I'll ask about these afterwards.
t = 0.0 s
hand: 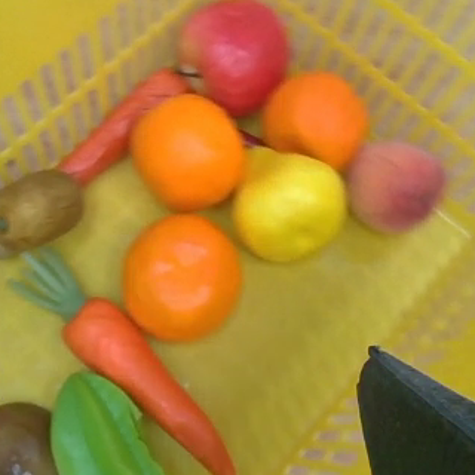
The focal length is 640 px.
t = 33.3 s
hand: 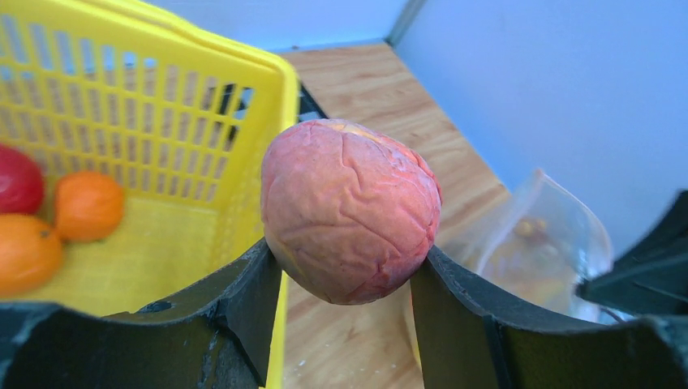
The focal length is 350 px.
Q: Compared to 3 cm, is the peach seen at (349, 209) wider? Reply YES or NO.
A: YES
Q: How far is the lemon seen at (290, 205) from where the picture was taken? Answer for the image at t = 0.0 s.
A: It's 40.1 cm away.
